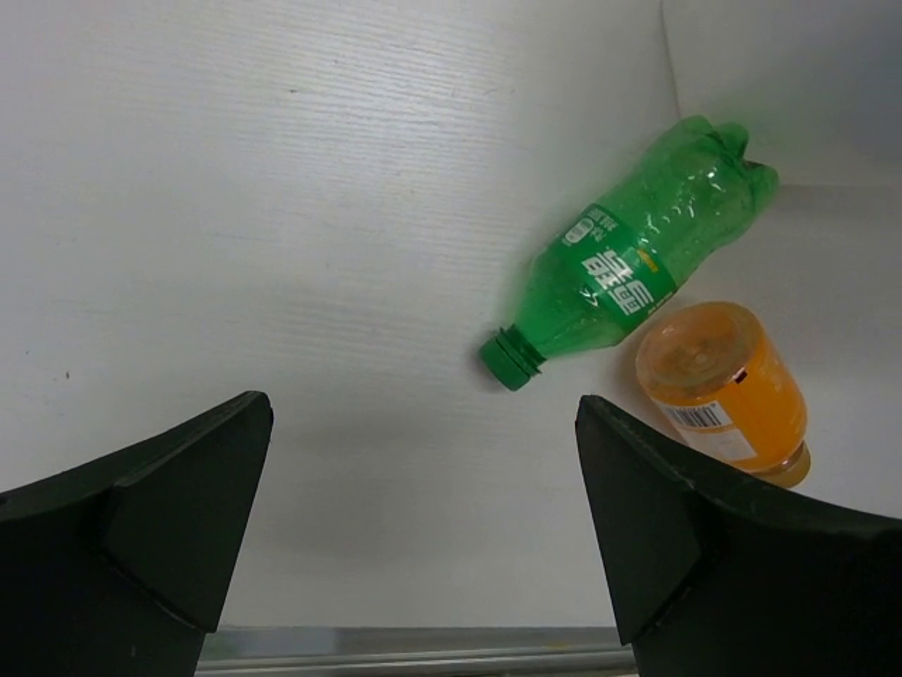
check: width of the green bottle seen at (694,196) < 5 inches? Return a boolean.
True
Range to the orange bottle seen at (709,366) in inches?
10.5 inches
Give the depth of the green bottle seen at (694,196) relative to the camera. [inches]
9.8 inches
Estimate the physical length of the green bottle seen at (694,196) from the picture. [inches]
6.3 inches
